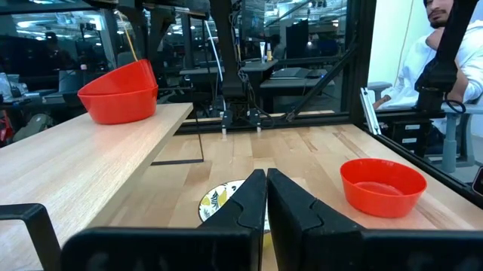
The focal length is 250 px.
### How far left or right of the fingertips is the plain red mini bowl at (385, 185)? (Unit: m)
right: 0.237m

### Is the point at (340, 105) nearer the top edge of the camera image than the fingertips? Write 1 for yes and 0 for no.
1

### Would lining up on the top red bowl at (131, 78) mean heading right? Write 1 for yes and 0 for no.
0

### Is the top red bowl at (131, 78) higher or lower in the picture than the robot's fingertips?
higher

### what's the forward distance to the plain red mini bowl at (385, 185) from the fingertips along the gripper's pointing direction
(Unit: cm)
approx. 27.6cm

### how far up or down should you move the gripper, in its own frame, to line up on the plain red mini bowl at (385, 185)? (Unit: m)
down: 0.169m

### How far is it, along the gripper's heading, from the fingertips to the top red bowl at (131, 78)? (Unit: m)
approx. 0.285m

